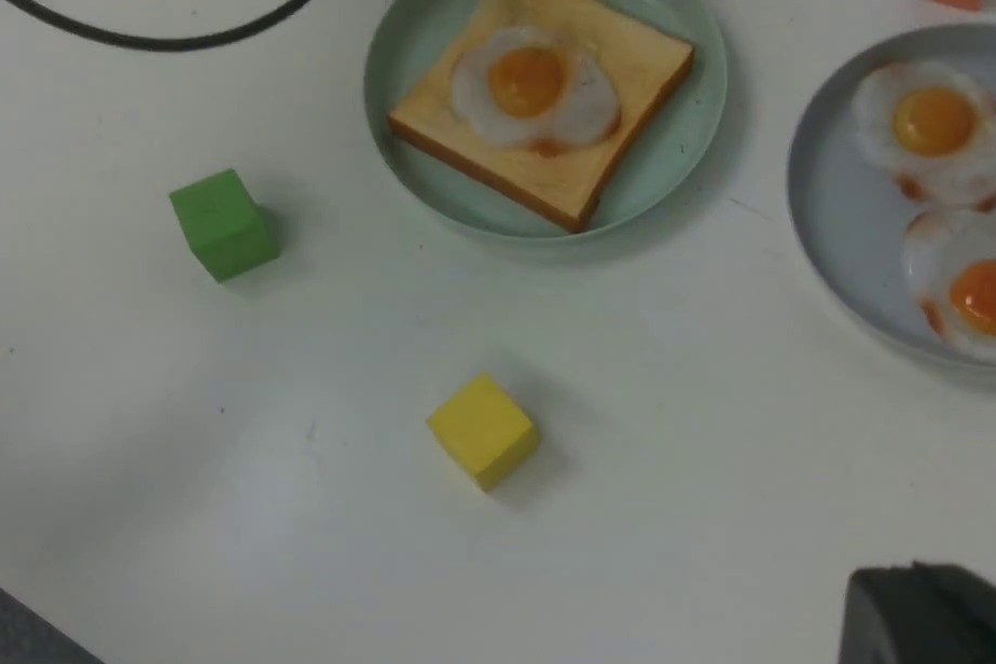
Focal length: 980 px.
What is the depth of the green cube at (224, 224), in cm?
46.6
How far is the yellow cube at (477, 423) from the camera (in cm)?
45.3
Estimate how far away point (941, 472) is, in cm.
44.1
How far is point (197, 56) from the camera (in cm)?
55.0
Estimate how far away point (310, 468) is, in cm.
46.7
